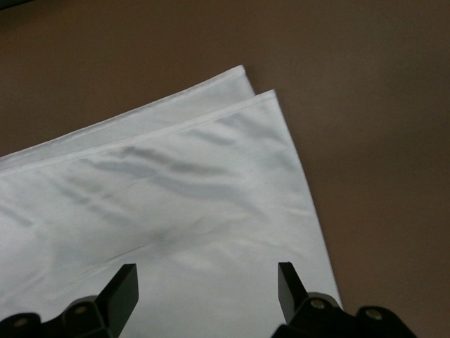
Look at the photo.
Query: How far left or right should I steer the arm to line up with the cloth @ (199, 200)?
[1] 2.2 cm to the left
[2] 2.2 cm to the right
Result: 1
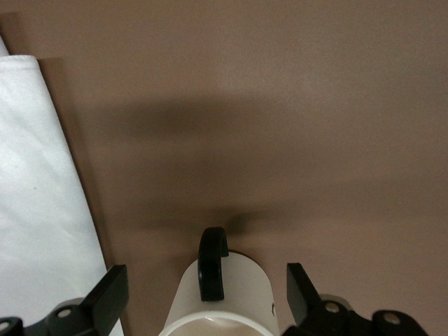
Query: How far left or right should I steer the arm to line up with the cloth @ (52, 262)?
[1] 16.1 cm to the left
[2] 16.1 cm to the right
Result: 1
